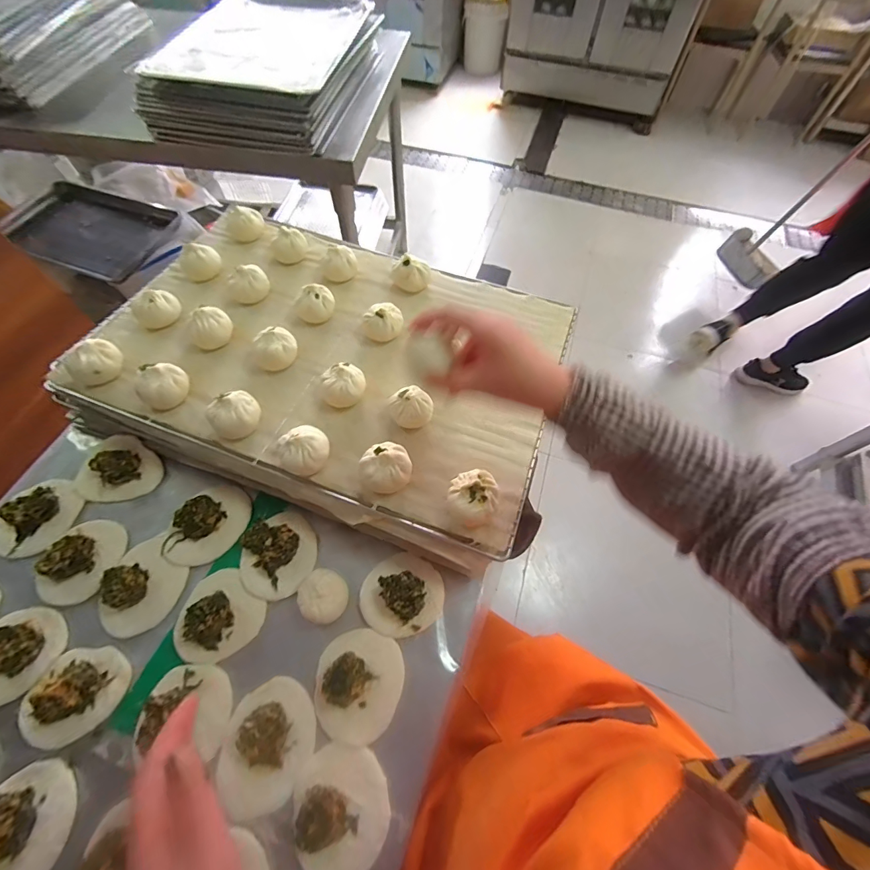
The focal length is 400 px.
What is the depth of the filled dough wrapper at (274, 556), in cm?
46.7
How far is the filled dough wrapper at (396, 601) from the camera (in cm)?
44.5
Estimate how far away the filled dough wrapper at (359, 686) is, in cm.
40.0
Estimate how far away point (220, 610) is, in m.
0.416
